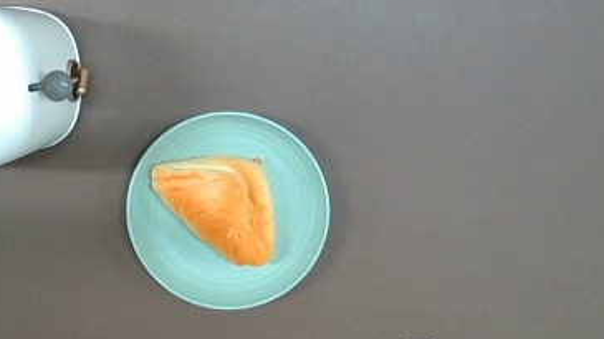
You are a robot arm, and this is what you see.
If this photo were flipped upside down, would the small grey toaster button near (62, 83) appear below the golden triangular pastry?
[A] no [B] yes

[B] yes

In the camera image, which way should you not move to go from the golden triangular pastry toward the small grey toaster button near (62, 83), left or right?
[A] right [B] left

[A] right

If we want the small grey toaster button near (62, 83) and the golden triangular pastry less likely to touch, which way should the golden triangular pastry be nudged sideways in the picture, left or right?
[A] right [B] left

[A] right

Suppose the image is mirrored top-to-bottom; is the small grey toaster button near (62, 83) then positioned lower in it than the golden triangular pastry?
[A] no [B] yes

[B] yes

